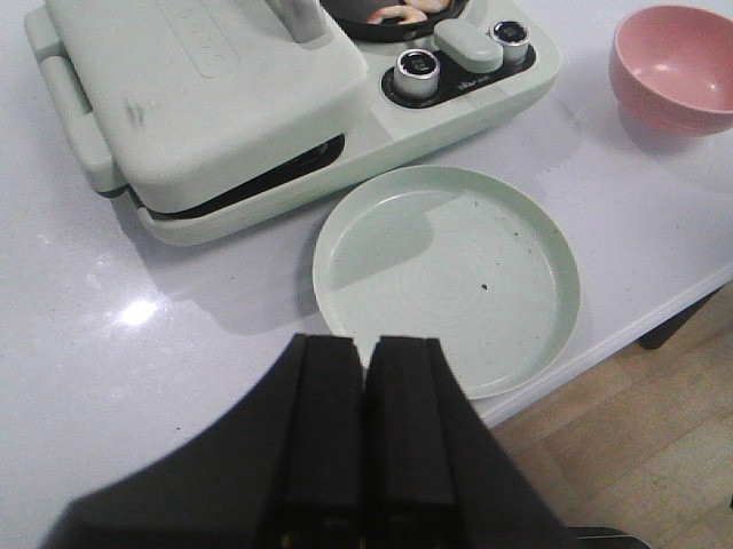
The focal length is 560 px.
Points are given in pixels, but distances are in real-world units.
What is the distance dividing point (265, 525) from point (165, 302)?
0.35m

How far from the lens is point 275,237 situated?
420 millimetres

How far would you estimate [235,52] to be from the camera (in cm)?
36.0

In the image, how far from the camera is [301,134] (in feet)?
1.14

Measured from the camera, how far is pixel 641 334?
1.297 feet

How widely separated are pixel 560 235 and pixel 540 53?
15.4 cm

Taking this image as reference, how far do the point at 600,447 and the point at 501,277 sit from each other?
0.88 meters

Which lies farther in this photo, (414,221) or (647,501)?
(647,501)

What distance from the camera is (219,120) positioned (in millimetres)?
337

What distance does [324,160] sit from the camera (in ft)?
1.26

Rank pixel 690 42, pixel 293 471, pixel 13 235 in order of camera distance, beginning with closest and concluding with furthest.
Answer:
pixel 293 471 < pixel 13 235 < pixel 690 42

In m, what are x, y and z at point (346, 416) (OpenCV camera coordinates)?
(-0.003, 0.026, 0.087)

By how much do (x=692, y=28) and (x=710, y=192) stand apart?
0.513 ft

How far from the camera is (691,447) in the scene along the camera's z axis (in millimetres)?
1123

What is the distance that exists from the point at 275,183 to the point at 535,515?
323 millimetres

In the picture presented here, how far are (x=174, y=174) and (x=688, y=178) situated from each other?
1.323 ft

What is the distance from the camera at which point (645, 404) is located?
1167mm

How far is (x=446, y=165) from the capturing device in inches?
18.27

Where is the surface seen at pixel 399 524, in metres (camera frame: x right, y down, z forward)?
(0.004, 0.034, 0.071)

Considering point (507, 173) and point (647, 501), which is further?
point (647, 501)

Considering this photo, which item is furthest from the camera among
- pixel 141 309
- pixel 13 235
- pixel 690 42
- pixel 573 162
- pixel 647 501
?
pixel 647 501

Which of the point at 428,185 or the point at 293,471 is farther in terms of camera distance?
the point at 428,185

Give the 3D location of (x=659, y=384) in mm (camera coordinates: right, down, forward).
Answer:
(613, 286, 1191)
